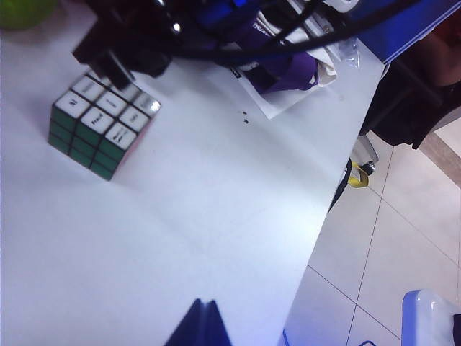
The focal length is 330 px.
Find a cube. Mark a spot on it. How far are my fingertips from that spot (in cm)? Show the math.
Where the fingertips would meet: at (204, 305), depth ≈ 9.5 cm
Cube: at (98, 120), depth ≈ 23.2 cm
Forward = object depth - fingertip depth = 23.2 - 9.5 = 13.7 cm
Right of the fingertips ≈ -8.8 cm
Down from the fingertips ≈ -7.5 cm
Straight-line distance = √(forward² + right² + down²) = √(13.7² + (-8.8)² + (-7.5)²) = 17.9 cm
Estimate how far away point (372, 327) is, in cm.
126.6
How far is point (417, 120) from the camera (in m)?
1.135
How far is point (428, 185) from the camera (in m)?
1.899
